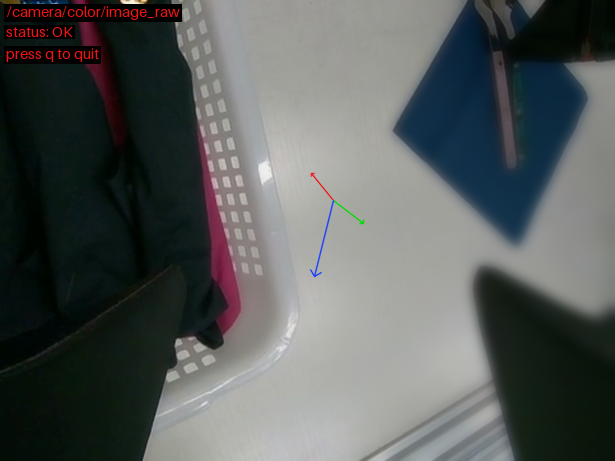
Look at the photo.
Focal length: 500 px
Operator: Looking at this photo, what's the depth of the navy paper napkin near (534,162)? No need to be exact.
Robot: 51 centimeters, roughly.
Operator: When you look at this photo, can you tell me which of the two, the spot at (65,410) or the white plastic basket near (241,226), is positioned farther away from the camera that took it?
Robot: The white plastic basket near (241,226) is farther.
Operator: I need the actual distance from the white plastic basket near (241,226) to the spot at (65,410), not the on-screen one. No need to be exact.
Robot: Best guess: 20 centimeters.
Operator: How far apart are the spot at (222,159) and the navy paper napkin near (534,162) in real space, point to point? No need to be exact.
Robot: Best guess: 37 centimeters.
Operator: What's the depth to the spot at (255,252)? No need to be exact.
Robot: I'd say 28 centimeters.
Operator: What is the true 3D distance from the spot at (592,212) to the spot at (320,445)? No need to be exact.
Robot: About 41 centimeters apart.
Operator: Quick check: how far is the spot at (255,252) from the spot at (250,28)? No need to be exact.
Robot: It comes to 18 centimeters.
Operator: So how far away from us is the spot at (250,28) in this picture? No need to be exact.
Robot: 36 centimeters or so.
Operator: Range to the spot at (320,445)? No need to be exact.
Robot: It's about 42 centimeters away.
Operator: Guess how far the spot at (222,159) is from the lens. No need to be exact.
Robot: The depth is 28 centimeters.
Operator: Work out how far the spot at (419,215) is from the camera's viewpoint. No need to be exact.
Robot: Close to 45 centimeters.
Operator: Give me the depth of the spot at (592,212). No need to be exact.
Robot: 57 centimeters or so.
